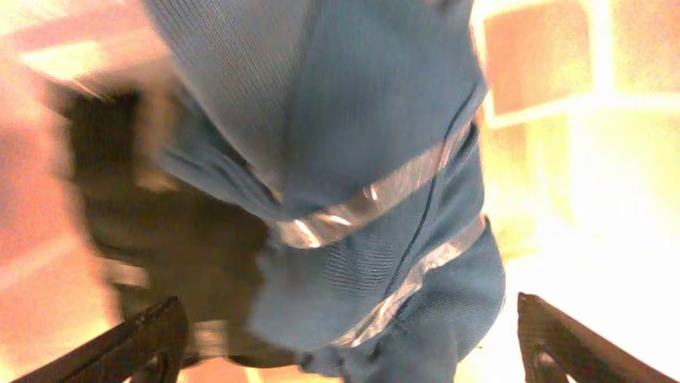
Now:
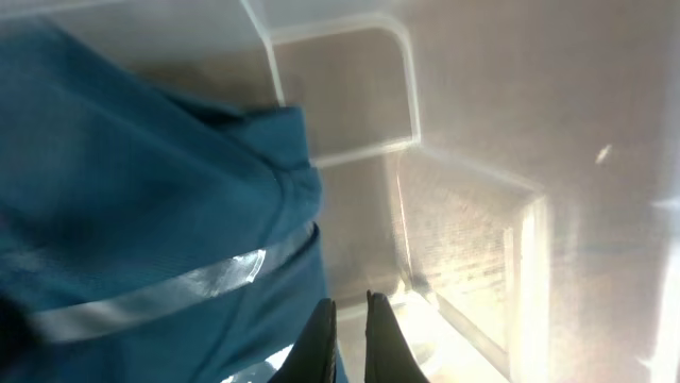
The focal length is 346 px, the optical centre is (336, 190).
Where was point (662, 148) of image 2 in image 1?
out of view
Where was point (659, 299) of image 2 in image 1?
out of view
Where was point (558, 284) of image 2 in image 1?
out of view
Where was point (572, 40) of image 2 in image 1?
out of view
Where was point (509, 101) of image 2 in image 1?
out of view
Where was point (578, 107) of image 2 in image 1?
out of view
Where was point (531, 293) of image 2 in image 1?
out of view
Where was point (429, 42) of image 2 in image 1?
out of view
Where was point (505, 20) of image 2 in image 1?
out of view
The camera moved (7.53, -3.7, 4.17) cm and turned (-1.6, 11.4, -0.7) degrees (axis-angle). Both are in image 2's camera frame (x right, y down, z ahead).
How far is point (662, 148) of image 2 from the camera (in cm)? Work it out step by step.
Same point in image 1: out of view, so can't triangulate
Estimated depth ≈ 24.4 cm
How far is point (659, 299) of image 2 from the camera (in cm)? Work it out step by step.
Same point in image 1: out of view, so can't triangulate
Estimated depth ≈ 28.6 cm
